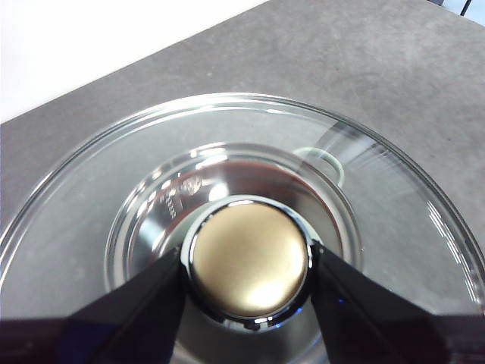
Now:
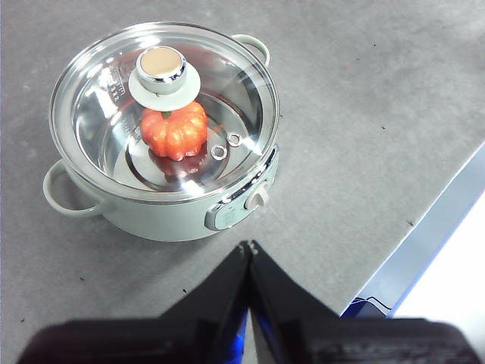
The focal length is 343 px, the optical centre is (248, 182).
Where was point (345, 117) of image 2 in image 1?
[427, 226]
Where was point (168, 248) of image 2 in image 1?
out of view
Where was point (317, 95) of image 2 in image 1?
[390, 200]
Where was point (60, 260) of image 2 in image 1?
out of view
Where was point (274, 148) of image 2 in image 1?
hidden
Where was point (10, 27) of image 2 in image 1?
[68, 131]
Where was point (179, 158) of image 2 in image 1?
hidden
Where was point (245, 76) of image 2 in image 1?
[319, 198]
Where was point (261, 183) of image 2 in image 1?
hidden
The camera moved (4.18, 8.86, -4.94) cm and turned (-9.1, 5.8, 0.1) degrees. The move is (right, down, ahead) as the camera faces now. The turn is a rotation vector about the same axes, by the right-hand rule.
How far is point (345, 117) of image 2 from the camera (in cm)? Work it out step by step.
Match in image 1: (427, 226)
Lens distortion: small
With the camera's turn undone = (427, 226) rotated by (9.1, -5.8, -0.1) degrees = (384, 170)
Parallax in y = 170 - 117 = 53 px
Pixels from centre = 170 - 182 = -12 px
Depth = (focal length * move down - pixels from centre * move ahead) / parallax = (343 * 8.86 - (-12) * (-4.94)) / 53 = (3038.98 - 59.28) / 53 = 2979.7 / 53 = 56.2 cm
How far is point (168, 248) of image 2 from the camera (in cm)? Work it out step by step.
Match in image 1: out of view, so can't triangulate
Depth ≈ 44.4 cm
